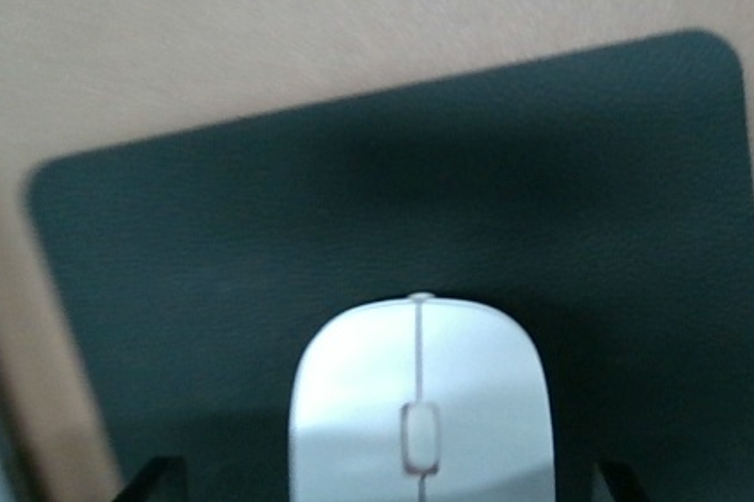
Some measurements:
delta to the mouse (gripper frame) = right by 7 mm, up by 17 mm and back by 11 mm
